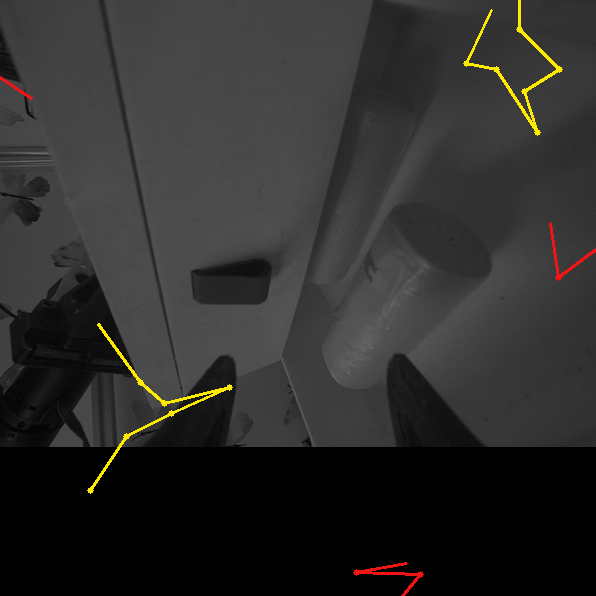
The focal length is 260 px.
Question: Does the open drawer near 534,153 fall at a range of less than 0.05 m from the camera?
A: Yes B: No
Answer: B

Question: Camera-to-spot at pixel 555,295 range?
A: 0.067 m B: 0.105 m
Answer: B

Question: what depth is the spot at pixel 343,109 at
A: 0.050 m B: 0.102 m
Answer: B

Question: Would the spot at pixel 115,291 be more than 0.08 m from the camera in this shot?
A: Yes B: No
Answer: A

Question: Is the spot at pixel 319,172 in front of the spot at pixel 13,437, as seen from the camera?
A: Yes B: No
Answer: A

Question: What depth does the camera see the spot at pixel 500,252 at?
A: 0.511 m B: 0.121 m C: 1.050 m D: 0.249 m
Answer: B

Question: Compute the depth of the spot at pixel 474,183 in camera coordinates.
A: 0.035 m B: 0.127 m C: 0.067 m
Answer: B

